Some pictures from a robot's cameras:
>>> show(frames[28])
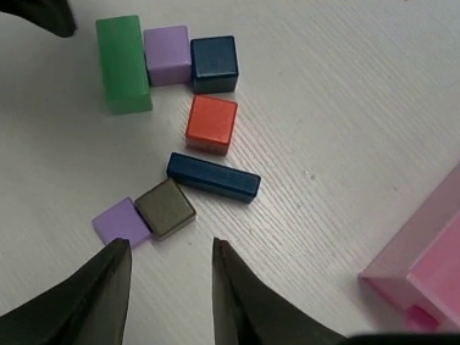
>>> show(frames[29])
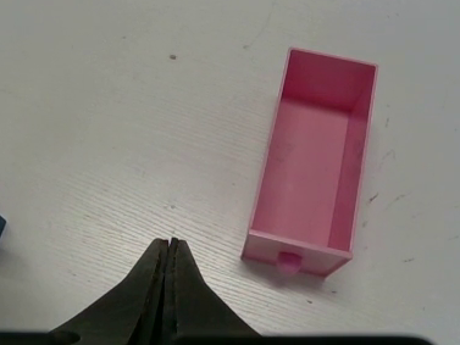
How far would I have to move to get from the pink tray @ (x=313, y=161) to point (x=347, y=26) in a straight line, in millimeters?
161 mm
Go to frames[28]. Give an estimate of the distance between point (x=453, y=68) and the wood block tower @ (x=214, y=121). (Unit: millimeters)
187 mm
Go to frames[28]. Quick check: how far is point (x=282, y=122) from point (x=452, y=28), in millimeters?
148 mm
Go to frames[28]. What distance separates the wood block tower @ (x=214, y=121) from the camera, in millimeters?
313 mm
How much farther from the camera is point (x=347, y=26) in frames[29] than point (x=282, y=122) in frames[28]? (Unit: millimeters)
160 mm
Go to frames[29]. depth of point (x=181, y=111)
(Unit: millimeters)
457 mm
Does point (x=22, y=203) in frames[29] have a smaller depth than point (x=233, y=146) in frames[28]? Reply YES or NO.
NO
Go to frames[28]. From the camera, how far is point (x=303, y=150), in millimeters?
344 mm
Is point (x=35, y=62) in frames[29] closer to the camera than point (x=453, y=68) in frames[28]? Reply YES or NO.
NO
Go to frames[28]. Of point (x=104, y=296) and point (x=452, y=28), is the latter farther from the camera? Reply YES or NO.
YES
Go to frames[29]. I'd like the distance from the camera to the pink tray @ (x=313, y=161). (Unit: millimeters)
441 mm
